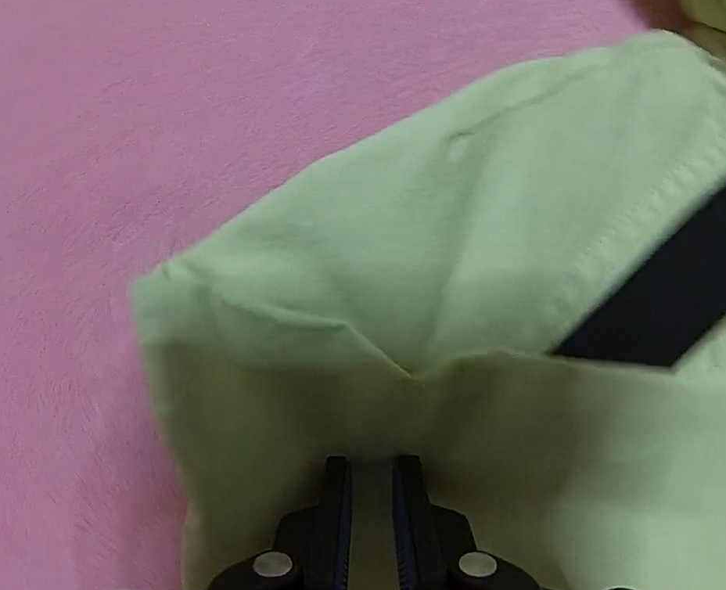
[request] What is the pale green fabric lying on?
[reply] It is lying on a soft-looking pink surface.
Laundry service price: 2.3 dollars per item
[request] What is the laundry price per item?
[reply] 2.3 dollars
[request] Tell me: the pale green hooded jacket @ x=518, y=228 or the pink bed @ x=127, y=55, which is nearer the camera?
[reply] pale green hooded jacket
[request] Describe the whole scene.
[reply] A piece of pale green fabric with folds and a stitched edge lies on a fuzzy pink surface. A black patch shows at the right, and the two dark jaws of a gripper reach in from the bottom.
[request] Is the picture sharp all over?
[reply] No, it is rather soft, with blur in several places.
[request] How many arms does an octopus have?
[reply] An octopus has eight arms.
